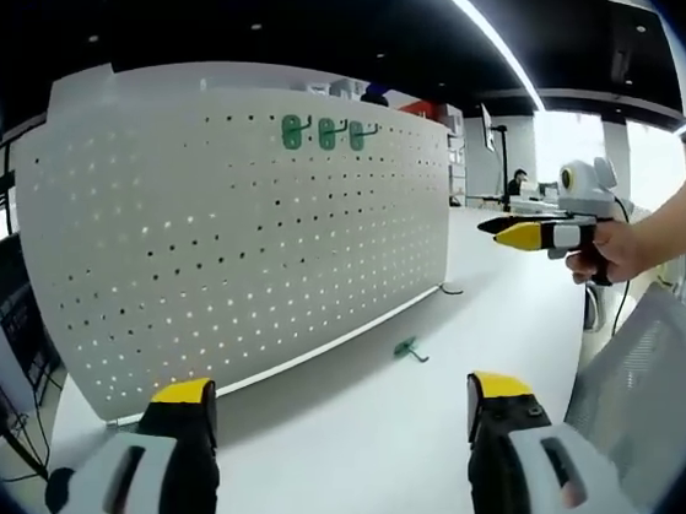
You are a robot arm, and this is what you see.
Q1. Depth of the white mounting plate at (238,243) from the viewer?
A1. From the lens, the white mounting plate at (238,243) is about 27 cm away.

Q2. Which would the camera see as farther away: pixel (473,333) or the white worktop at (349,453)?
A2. Of pixel (473,333) and the white worktop at (349,453), the one farther from the camera is pixel (473,333).

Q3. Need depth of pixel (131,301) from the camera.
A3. Looking through the camera, pixel (131,301) is about 20 cm away.

